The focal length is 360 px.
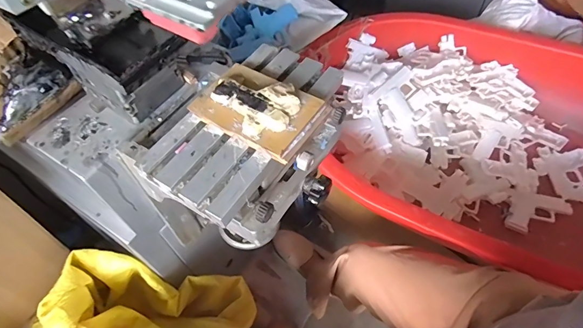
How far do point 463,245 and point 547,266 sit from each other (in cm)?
12.5

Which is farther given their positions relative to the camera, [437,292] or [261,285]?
[261,285]

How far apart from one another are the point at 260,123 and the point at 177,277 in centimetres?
51.5

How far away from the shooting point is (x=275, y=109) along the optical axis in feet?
1.235

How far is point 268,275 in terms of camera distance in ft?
3.532

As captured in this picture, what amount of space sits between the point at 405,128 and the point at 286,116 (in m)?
0.535

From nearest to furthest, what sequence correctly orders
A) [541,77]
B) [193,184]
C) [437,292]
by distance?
[193,184], [437,292], [541,77]

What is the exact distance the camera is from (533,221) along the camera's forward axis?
78.6cm

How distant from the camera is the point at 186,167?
37.2 centimetres

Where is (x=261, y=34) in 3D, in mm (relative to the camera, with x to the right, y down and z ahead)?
(-72, -314, 874)

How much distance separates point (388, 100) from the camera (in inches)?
33.25

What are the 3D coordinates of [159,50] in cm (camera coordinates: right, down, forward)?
(-15.2, -13.1, 41.5)

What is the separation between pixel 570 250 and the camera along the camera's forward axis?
752 millimetres

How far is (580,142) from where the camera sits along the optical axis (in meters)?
0.894

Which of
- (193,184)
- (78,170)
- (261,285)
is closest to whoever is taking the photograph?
(193,184)

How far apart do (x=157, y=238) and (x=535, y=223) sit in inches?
30.97

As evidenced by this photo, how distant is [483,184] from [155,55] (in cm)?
73.1

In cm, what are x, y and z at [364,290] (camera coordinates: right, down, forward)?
(12.9, 22.3, 63.8)

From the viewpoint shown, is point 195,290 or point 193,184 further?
point 195,290

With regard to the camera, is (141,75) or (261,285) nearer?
(141,75)

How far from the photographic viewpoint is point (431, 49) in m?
0.952

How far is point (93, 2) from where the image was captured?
1.318 ft

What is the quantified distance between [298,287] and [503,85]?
786 millimetres
